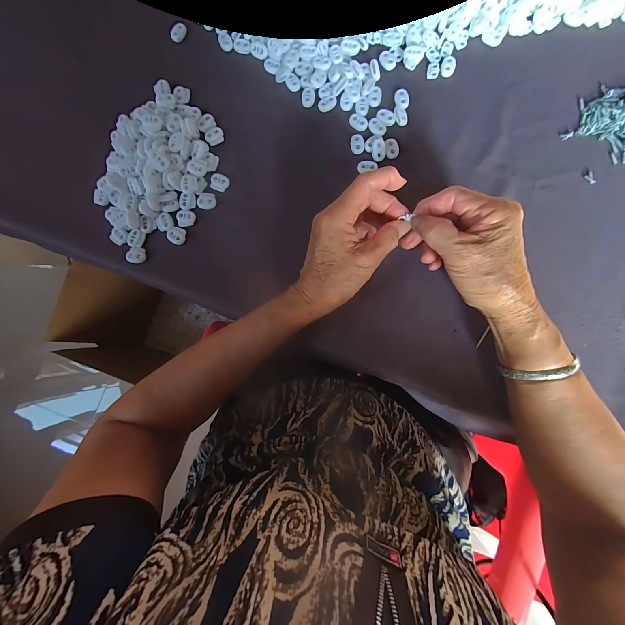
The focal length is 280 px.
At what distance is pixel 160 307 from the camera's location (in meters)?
0.837

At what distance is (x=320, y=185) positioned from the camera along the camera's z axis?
1.074 feet

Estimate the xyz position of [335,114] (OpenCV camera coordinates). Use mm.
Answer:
(27, -232, 325)

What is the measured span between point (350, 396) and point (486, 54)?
0.427 m

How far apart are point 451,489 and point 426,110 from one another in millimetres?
435

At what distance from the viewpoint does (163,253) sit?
1.080ft

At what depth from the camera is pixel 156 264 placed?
1.094 ft

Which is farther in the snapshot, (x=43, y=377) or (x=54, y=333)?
(x=43, y=377)

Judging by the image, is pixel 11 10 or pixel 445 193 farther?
pixel 11 10

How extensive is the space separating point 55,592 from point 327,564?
140mm

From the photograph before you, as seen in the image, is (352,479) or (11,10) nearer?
(352,479)

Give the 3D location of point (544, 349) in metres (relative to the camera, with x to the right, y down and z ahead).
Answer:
(0.191, 0.031, 0.227)

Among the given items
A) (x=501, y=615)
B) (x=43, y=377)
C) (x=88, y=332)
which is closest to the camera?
(x=501, y=615)

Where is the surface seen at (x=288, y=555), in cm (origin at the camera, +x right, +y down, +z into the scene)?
(-1.4, 14.4, 16.4)

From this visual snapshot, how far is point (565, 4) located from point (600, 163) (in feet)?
0.613

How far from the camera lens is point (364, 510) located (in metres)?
0.224

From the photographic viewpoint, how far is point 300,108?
1.078 feet

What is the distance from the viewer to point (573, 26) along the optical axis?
31.6 centimetres

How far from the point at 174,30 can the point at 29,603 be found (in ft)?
1.758

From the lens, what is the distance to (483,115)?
31.5 cm

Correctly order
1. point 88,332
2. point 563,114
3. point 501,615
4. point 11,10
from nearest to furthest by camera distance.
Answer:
point 501,615
point 563,114
point 11,10
point 88,332

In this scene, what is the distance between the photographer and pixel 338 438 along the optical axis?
0.890ft

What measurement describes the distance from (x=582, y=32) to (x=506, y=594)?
625mm
